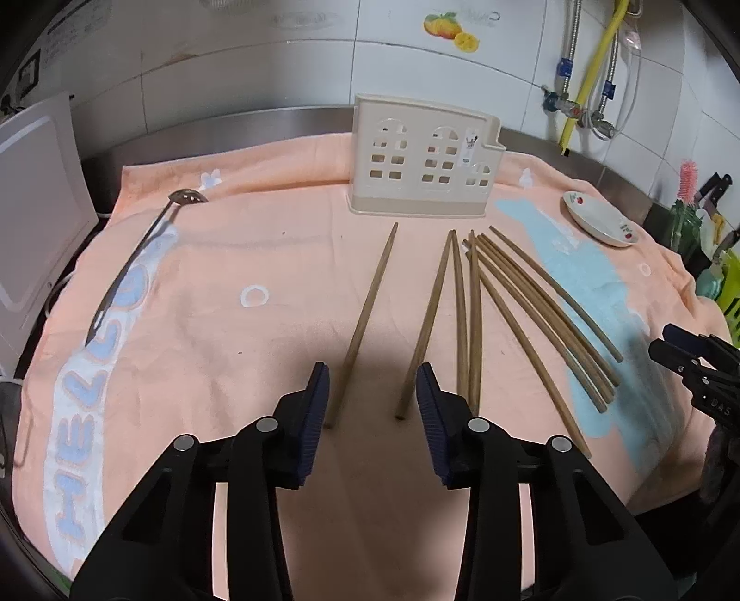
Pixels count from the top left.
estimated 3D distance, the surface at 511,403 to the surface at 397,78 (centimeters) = 44
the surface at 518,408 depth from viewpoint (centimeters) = 18
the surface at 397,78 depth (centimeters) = 34
